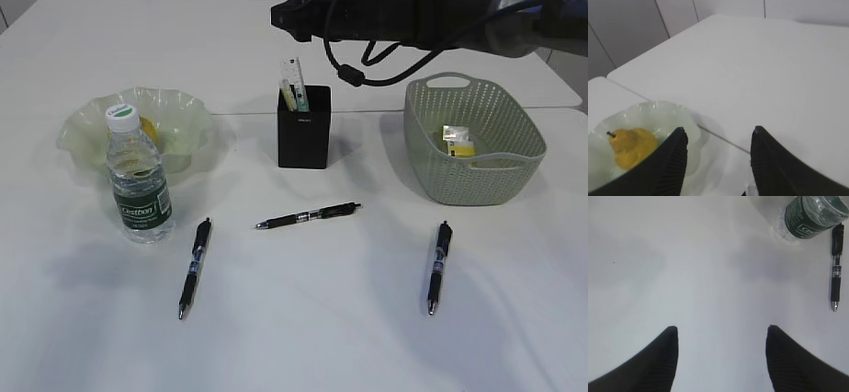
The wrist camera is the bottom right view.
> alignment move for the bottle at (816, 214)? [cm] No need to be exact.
Right 11 centimetres; up 7 centimetres.
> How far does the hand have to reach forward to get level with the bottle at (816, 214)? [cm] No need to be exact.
Roughly 15 centimetres.
